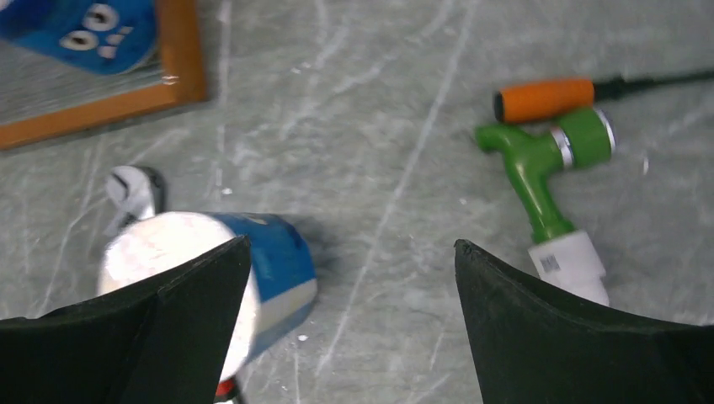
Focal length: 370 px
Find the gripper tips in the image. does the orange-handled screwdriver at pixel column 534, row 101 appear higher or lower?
Higher
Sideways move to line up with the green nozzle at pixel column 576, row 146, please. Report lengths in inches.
Right: 5.7 in
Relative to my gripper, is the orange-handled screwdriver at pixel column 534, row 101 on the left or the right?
Right
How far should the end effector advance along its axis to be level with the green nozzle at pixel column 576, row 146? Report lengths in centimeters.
9.9 cm
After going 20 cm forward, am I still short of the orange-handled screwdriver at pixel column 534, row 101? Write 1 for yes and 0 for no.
0
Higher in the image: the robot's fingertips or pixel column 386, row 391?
The robot's fingertips
